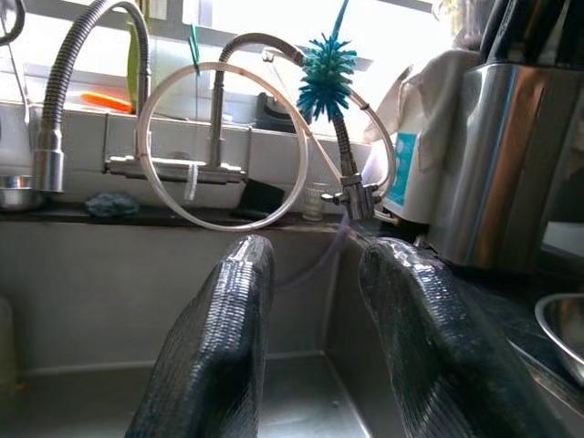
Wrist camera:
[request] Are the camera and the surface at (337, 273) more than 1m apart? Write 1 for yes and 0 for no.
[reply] 0
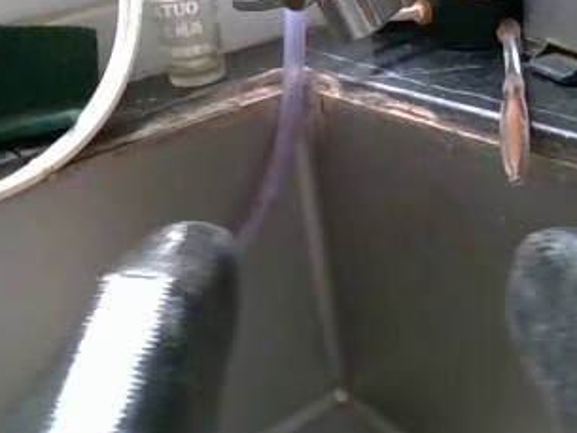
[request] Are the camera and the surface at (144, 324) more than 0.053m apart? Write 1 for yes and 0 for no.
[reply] 1
